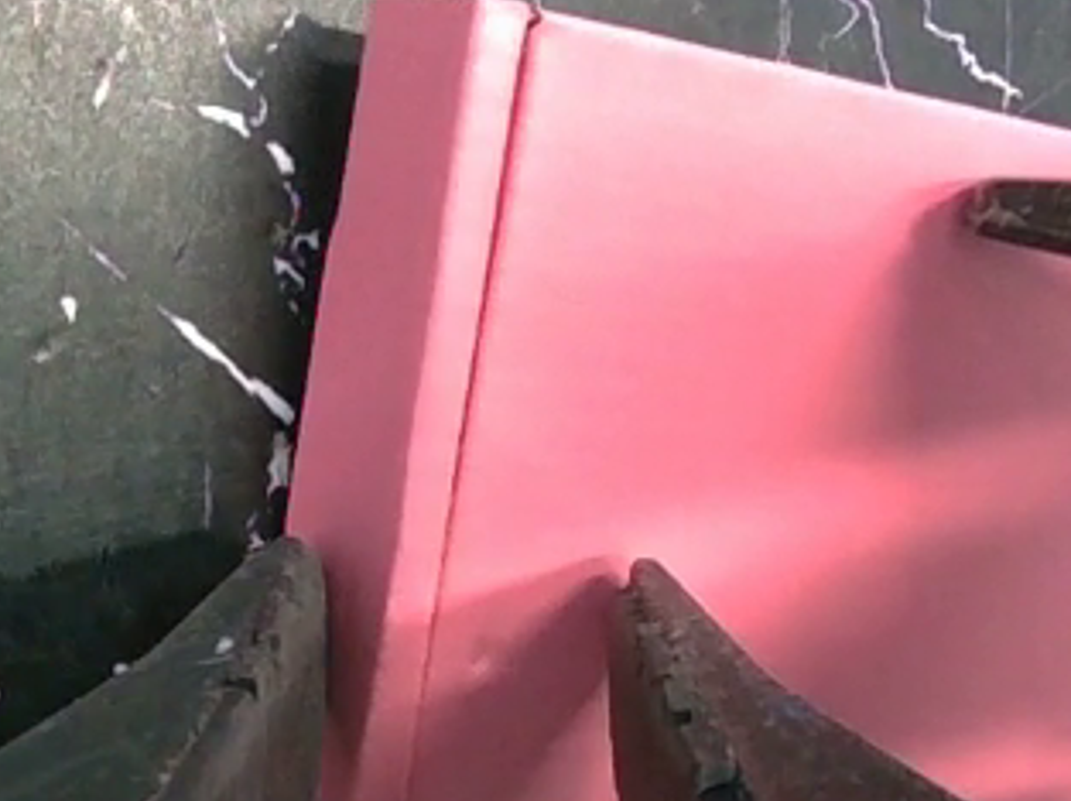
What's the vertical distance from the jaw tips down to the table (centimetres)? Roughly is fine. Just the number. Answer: 2
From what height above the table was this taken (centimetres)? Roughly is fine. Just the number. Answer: 15
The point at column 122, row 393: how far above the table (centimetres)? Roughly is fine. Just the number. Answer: 0
